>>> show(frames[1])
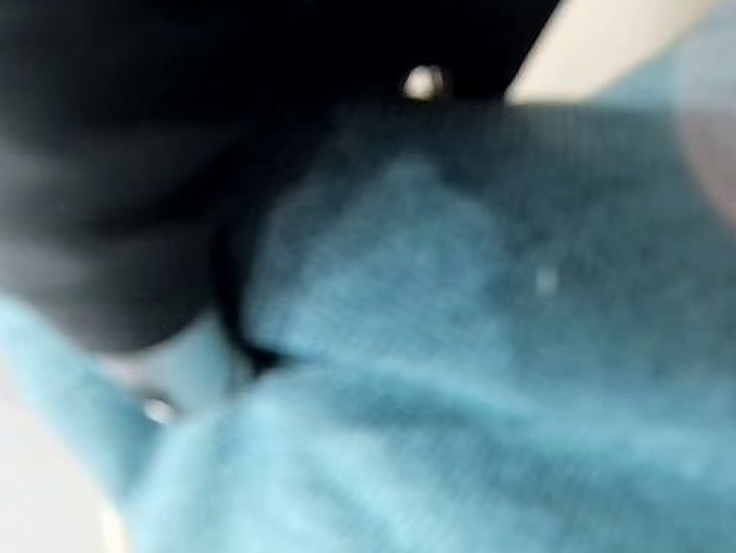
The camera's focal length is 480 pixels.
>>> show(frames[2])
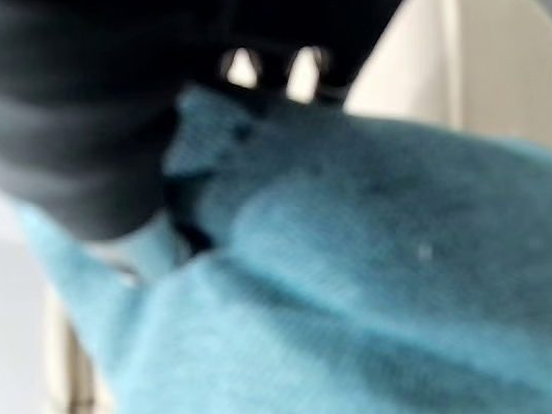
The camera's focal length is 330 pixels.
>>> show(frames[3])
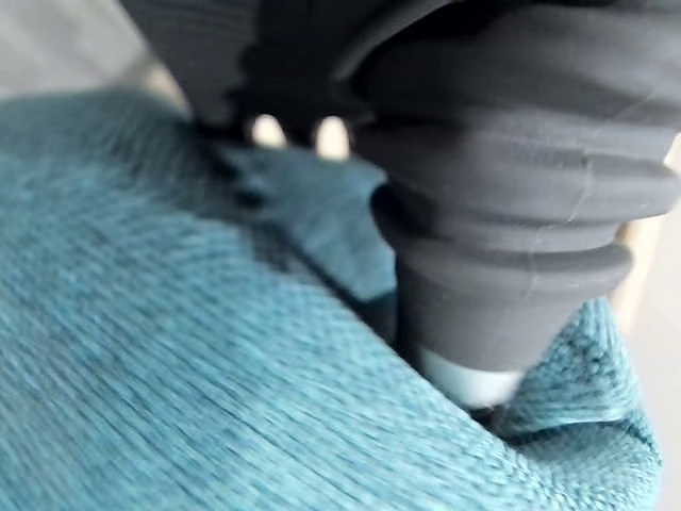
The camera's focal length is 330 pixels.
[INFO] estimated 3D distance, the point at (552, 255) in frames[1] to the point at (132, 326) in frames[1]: 0.062 m
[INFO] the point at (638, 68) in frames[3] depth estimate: 0.078 m
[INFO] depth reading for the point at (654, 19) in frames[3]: 0.074 m
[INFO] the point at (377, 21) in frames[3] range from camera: 0.084 m
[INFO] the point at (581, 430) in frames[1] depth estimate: 0.071 m
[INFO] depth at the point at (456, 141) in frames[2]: 0.086 m
